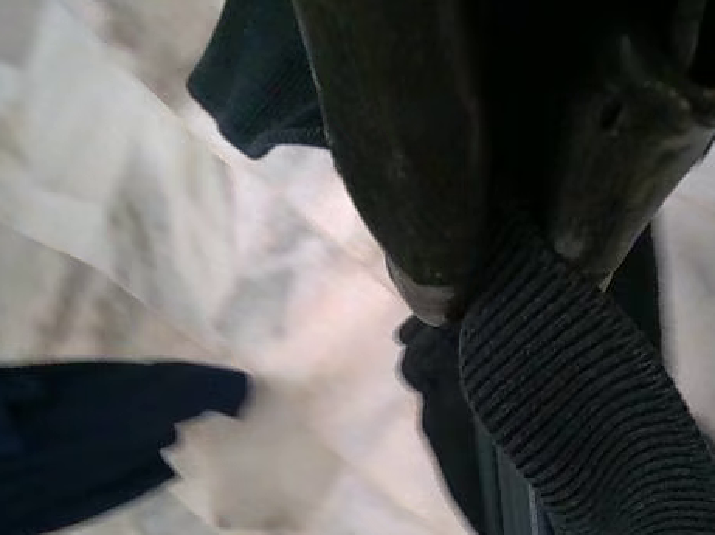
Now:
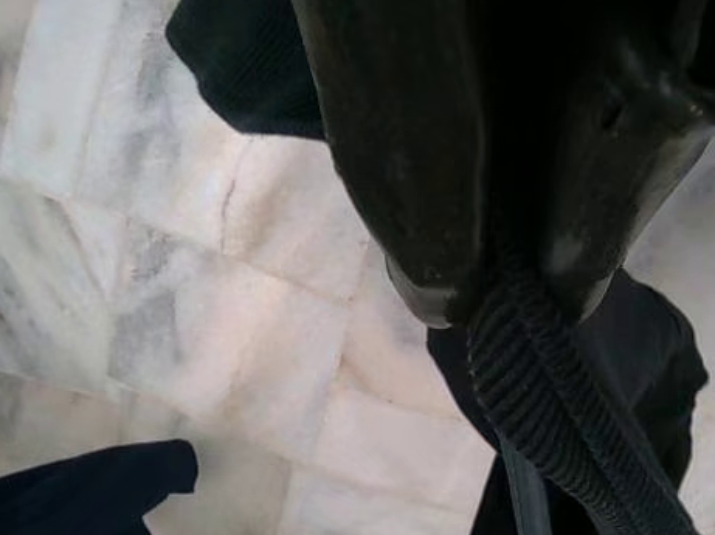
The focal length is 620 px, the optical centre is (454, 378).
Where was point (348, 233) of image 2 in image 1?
hidden
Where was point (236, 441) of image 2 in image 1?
[302, 424]
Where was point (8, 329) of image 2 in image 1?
[148, 258]
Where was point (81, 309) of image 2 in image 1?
[212, 261]
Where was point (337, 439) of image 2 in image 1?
[391, 455]
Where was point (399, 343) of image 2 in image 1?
hidden
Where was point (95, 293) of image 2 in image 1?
[228, 251]
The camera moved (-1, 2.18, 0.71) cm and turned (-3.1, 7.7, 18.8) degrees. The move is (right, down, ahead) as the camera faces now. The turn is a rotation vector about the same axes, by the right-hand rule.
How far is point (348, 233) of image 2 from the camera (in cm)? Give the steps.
In image 1: hidden, so can't triangulate
Estimated depth ~ 81.0 cm
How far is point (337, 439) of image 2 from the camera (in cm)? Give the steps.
In image 1: (391, 455)
Lens distortion: small
With the camera's turn undone = (391, 455) rotated by (3.1, -7.7, -18.8) degrees = (331, 453)
Shift in y = 453 - 439 = 14 px
Pixels from centre = 453 - 378 = 75 px
Depth = (focal length * move down - pixels from centre * move ahead) / shift = (620 * 2.18 - 75 * 0.71) / 14 = (1351.6 - 53.25) / 14 = 1298.35 / 14 = 92.7 cm
